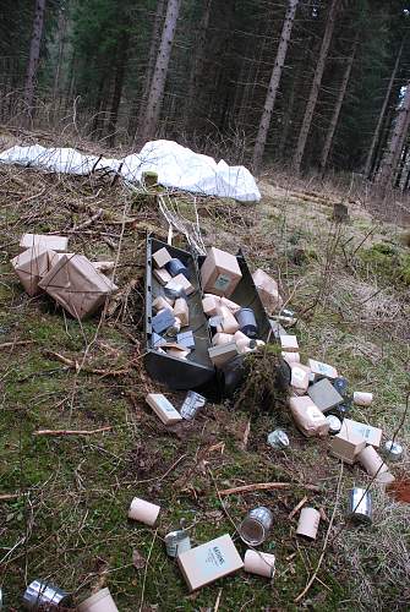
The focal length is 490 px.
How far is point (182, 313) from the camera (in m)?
3.14
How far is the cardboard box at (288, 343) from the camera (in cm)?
323.9
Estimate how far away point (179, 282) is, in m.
3.39
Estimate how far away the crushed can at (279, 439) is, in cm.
243.6
